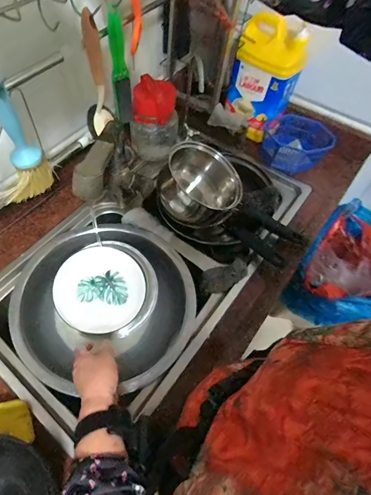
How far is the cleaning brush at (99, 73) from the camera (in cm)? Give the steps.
Edges: (87, 7), (96, 137)
True span across the line of sight ≈ 24.6 cm
Span in pixels = √((96 - 87)² + (137 - 7)²) = 130 px
Focal length ≈ 300 px
Distance from the camera = focal length × true span / span in pixels = 300 × 24.6 / 130 = 56.8 cm
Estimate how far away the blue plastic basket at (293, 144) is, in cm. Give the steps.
Edges: (261, 143), (335, 143)
True span across the line of sight ≈ 18.9 cm
Span in pixels = 335 - 261 = 74 px
Distance from the camera = focal length × true span / span in pixels = 300 × 18.9 / 74 = 76.6 cm
